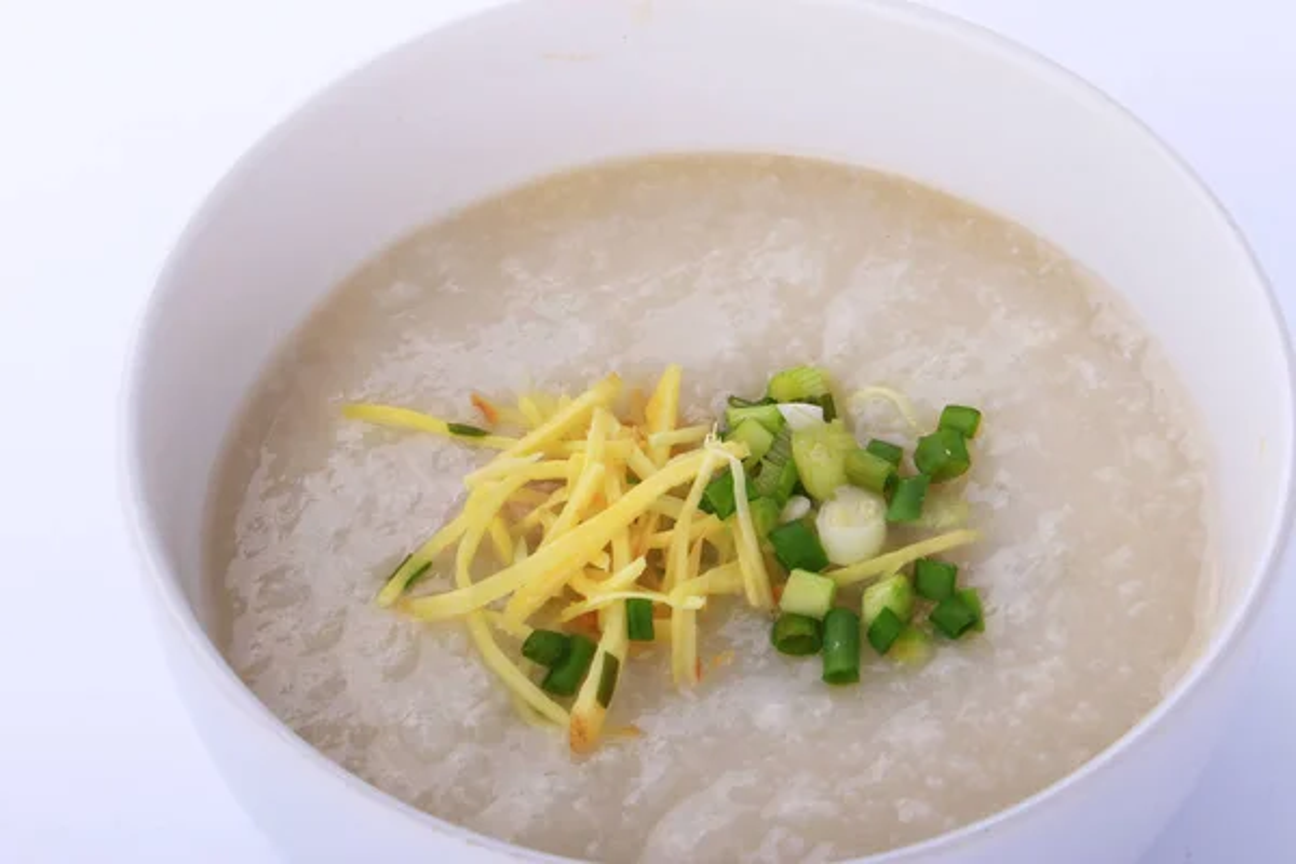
Q1. Based on this photo, what's the distance between the chopped green onion near (841, 646) and the garnish on porridge near (690, 534)?
a: 2.2 cm
b: 3.6 cm
A1. a: 2.2 cm

Q2. Judging by the image, how wide do you think the yellow ginger strip near (564, 545) is in centimetres?
A2. 0.3 cm

Q3. Do you think the garnish on porridge near (690, 534) or the yellow ginger strip near (564, 545) is bigger in real life?
a: the garnish on porridge
b: the yellow ginger strip
A3. a: the garnish on porridge

Q4. What's the z-distance of the garnish on porridge near (690, 534) from the camera?
a: 63.6 cm
b: 136.6 cm
c: 29.6 cm
d: 13.8 cm
A4. c: 29.6 cm

